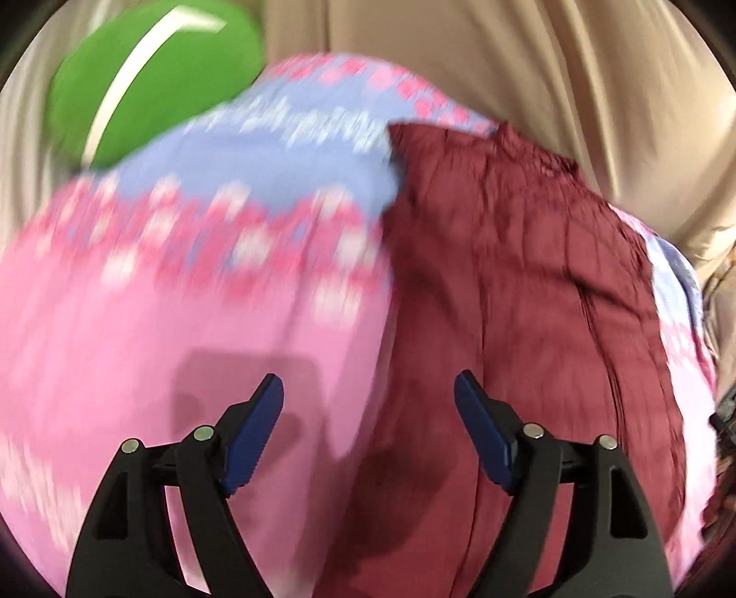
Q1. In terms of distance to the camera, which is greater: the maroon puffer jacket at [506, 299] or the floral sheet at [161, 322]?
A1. the maroon puffer jacket

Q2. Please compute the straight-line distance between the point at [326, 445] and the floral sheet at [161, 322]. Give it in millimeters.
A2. 147 millimeters

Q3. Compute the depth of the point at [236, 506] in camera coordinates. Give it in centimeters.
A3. 12.0 centimeters

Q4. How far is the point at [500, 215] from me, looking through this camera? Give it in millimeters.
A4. 271 millimeters

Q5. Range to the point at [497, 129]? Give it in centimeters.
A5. 37.8 centimeters

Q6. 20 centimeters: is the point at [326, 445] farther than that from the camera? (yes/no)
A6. no

